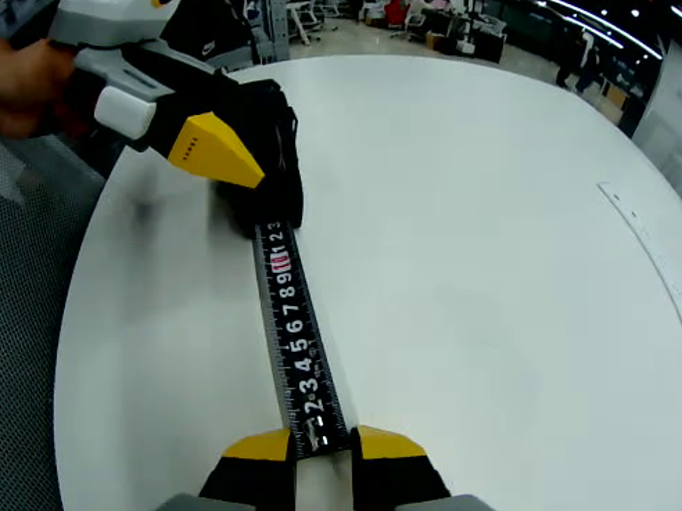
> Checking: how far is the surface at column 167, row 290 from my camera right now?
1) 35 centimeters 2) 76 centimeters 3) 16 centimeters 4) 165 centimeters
3
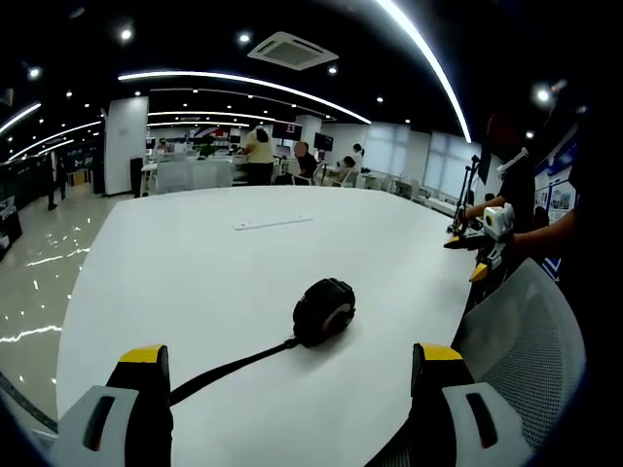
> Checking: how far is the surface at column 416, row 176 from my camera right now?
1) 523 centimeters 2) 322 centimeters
1
